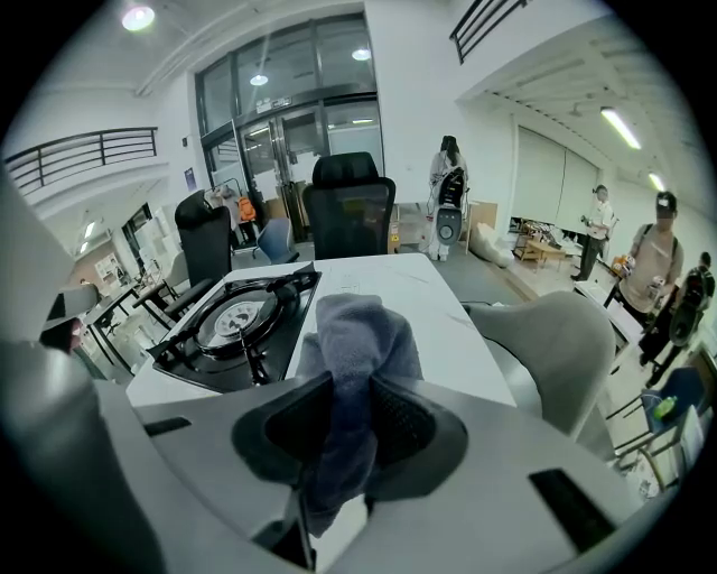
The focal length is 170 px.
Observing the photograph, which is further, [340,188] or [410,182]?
[410,182]

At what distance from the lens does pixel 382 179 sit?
2.645 ft

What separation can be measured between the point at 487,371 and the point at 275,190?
3.688 m

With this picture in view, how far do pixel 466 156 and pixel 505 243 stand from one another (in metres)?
1.677

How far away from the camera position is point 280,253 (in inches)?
49.10

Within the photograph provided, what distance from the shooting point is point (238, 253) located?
350.0 cm

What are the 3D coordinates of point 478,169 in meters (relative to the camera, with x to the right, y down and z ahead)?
(2.075, -2.016, 2.072)

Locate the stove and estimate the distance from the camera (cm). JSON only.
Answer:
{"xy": [235, 320], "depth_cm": 21.6}

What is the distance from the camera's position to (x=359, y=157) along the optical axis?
751 mm

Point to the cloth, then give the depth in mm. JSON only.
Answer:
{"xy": [356, 336], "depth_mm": 102}

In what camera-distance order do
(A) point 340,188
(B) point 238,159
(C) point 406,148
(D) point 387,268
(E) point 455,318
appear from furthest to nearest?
(B) point 238,159 → (C) point 406,148 → (A) point 340,188 → (D) point 387,268 → (E) point 455,318

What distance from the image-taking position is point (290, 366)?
144 millimetres

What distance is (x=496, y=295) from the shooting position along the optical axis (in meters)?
1.525

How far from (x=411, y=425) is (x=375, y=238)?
3.082 ft

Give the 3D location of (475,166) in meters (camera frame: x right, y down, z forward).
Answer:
(2.003, -2.055, 2.056)

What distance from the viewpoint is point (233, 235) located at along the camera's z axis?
131.72 inches

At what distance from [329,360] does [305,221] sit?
11.352 ft

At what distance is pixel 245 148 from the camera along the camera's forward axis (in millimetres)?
2298

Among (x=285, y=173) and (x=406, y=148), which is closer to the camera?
(x=406, y=148)
